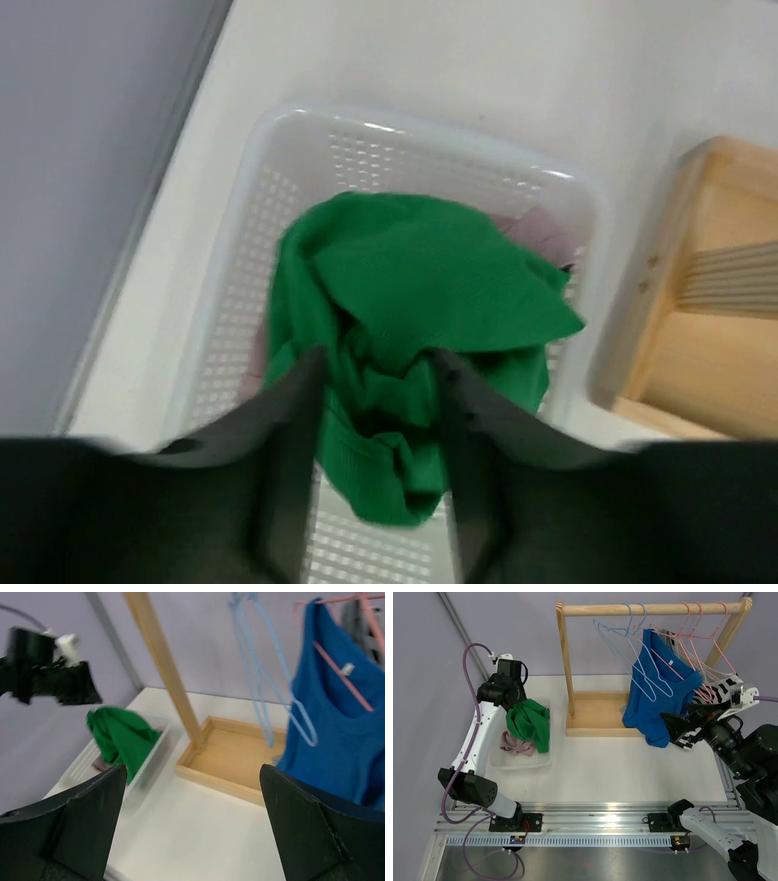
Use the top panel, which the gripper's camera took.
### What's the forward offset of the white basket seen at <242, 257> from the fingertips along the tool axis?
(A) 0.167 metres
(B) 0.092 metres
A

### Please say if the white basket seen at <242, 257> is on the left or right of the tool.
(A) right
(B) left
B

